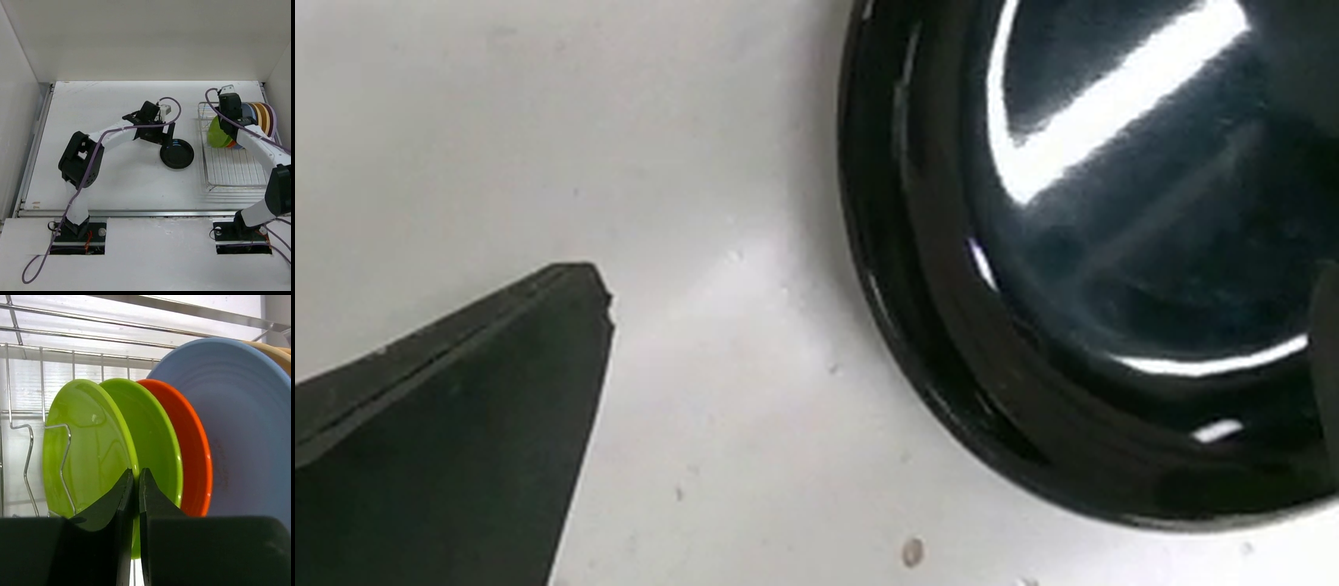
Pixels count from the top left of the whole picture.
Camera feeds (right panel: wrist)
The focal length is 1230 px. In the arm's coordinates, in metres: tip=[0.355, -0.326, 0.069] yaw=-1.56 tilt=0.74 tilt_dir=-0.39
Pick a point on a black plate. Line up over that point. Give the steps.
Black plate: pixel (1240, 45)
Where the gripper would land: (887, 226)
Offset right in the image ≈ 0.062 m
Offset up in the image ≈ 0.021 m
Image right, in the arm's axes = (cos(yaw), sin(yaw)) = (cos(-1.56), sin(-1.56)) = (0.011, -1.000)
Image up, in the arm's axes = (-sin(yaw), cos(yaw)) = (1.000, 0.011)
Move = offset right × image right + offset up × image up = 0.062 × (0.011, -1.000) + 0.021 × (1.000, 0.011) = (0.022, -0.062) m
New position = tip + move = (0.355, -0.326) + (0.022, -0.062) = (0.377, -0.388) m
Distance to move = √(0.022² + (-0.062)²) = 0.066 m
Lined up to begin with (within 0.02 m)? 0.066 ≥ 0.02, so no
